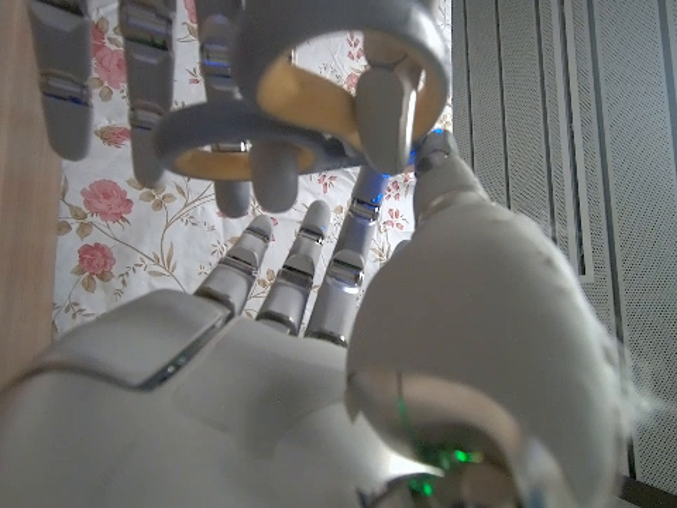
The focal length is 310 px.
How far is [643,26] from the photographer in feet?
3.426

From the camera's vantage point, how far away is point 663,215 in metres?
0.974

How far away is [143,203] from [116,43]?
24.8cm

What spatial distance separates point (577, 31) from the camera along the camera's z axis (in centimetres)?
122.0

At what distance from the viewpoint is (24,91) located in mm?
383

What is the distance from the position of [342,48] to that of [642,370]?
1325 mm

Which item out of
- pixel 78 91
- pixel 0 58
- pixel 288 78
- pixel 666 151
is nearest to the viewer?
pixel 288 78

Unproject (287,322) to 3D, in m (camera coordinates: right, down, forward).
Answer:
(-0.018, 0.023, 0.115)

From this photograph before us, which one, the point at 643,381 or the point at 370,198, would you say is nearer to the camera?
the point at 370,198

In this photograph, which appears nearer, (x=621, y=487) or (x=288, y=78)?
(x=288, y=78)

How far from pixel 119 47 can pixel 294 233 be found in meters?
0.406

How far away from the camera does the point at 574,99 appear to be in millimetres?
1218

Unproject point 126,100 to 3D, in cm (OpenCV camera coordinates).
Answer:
(-35.2, -23.5, 55.1)

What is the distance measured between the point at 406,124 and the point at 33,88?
524mm

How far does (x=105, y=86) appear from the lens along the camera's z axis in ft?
1.771

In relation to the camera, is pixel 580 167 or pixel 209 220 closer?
pixel 209 220

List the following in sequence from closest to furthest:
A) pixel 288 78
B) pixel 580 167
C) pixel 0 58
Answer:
pixel 288 78 → pixel 0 58 → pixel 580 167

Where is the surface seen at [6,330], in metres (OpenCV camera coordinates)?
(-0.356, 0.077, 0.355)

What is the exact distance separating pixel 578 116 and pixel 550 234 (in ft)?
1.433

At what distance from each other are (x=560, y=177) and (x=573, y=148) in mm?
105

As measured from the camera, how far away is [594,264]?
1.136 metres

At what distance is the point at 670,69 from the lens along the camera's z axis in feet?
3.202

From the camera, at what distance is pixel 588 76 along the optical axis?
1181 mm
